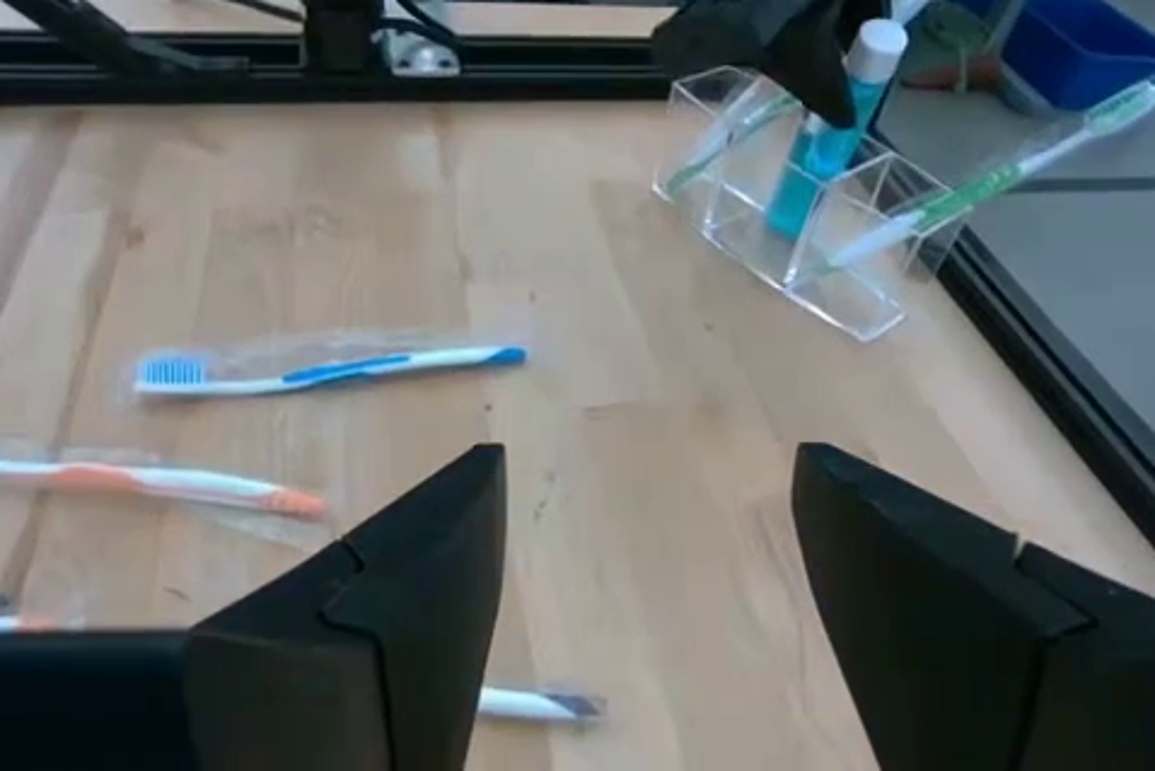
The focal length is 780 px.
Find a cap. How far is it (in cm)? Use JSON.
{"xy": [878, 47], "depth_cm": 37.5}
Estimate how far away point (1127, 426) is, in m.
0.39
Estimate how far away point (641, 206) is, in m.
0.52
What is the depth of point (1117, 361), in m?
1.78
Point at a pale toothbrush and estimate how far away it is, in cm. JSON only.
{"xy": [1132, 105], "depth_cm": 36.0}
